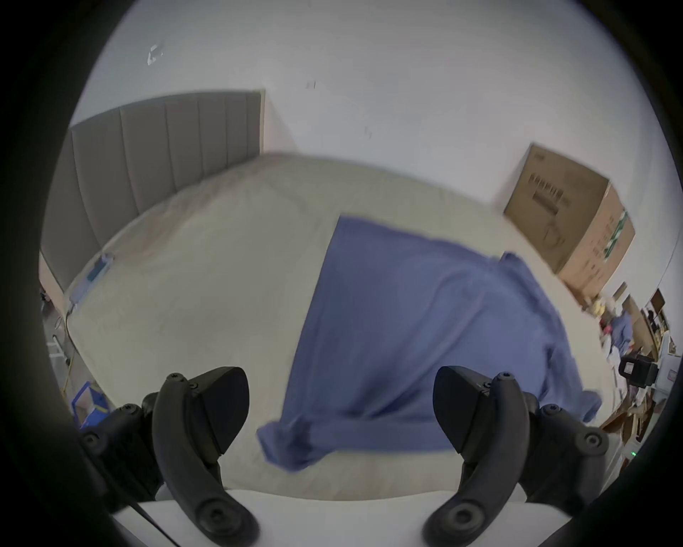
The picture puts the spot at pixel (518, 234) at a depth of seventy-two centimetres.
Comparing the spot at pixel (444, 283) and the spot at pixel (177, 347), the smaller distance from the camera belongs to the spot at pixel (177, 347).
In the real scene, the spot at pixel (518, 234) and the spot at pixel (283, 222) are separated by one hundred four centimetres, point to point.
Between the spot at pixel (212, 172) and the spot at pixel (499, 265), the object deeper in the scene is the spot at pixel (212, 172).
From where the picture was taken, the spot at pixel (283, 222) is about forty-one centimetres away.
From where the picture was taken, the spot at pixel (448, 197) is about seventy-nine centimetres away.
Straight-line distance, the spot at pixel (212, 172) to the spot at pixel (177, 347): seventy-four centimetres.
